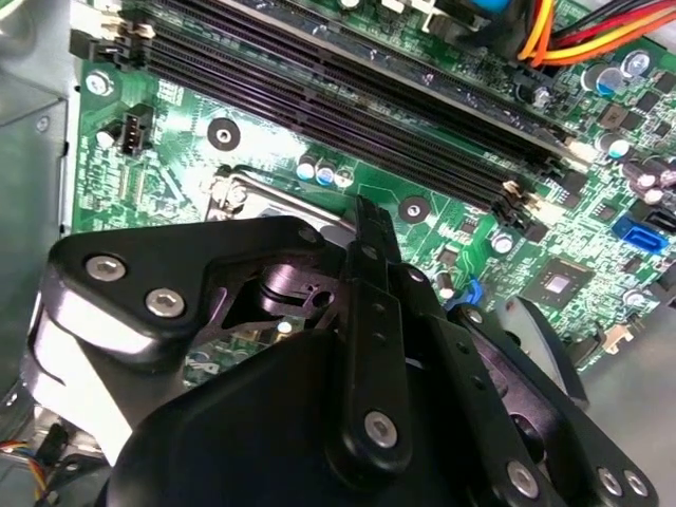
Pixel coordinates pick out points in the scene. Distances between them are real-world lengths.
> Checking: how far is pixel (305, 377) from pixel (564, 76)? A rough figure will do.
~124 millimeters
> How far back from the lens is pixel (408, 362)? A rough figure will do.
~97 millimeters
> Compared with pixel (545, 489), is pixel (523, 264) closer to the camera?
Nope
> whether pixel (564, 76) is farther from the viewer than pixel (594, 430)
Yep
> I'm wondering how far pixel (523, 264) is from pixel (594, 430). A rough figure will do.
~91 millimeters
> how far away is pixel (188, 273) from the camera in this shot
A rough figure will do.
~79 millimeters
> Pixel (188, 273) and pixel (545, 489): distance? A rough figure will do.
~71 millimeters
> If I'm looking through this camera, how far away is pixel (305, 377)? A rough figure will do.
~76 millimeters
